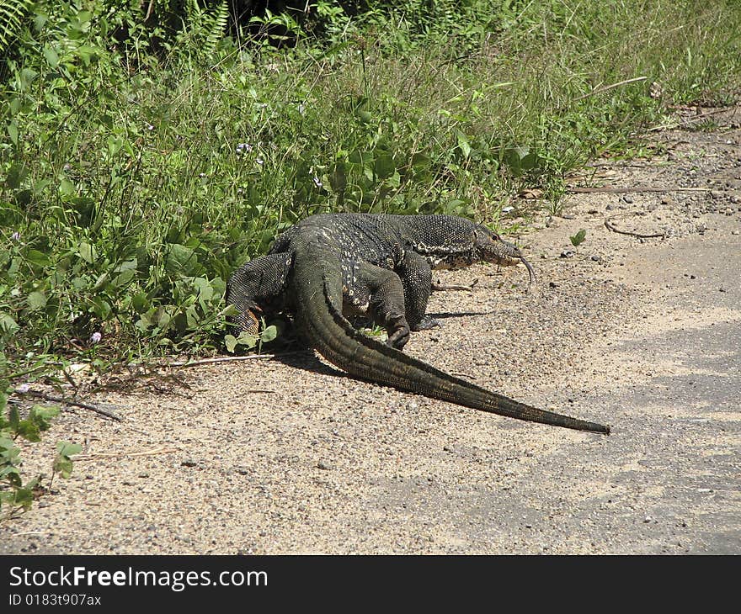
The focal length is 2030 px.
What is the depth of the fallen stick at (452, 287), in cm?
1299.2
